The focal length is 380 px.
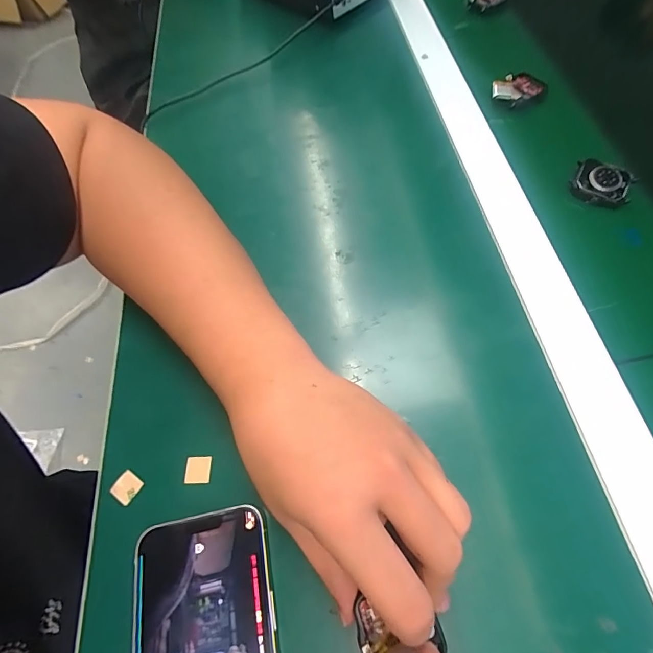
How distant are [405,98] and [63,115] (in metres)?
0.30

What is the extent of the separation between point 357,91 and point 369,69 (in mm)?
33

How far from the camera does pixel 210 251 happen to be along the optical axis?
250mm

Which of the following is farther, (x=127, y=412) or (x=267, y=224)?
(x=267, y=224)

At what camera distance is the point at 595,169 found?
11.90 inches

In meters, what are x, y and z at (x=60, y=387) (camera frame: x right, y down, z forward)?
(-0.739, 0.166, 1.111)

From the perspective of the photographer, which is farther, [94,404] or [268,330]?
[94,404]

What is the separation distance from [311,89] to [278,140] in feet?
0.27

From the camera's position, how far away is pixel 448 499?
6.99 inches

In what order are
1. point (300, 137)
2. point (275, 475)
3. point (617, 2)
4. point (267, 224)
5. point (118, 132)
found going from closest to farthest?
point (275, 475), point (118, 132), point (267, 224), point (300, 137), point (617, 2)

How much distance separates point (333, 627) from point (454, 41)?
598mm

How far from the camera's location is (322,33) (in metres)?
0.43

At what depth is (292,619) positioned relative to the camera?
207 millimetres

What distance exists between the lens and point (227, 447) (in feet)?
0.81

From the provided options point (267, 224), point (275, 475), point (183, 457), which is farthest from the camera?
point (267, 224)

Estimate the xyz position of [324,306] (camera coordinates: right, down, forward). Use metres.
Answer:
(-0.001, -0.015, 0.286)

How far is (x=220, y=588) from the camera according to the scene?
20.9 centimetres

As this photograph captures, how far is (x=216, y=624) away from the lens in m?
0.20

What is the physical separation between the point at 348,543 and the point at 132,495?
0.529 feet

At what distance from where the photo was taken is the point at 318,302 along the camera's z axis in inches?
11.35

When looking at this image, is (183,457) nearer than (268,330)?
No

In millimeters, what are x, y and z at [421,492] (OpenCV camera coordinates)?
(41, 71, 165)

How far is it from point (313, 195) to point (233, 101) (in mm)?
173
